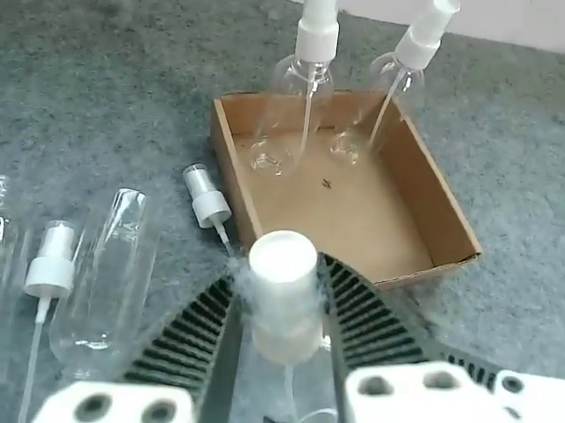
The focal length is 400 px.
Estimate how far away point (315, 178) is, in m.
0.296
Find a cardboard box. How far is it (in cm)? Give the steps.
Location: (387, 216)
Endpoints: (227, 191), (448, 189)
Apparent span = sqrt((448 - 227)^2 + (191 - 189)^2) = 221 px
Actual span: about 15.5 cm
Depth = focal length * actual span / apparent span = 400 * 15.5 / 221 = 28.1 cm
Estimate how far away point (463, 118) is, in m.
0.369
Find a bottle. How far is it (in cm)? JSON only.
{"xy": [281, 129], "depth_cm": 30.4}
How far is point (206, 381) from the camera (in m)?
0.083
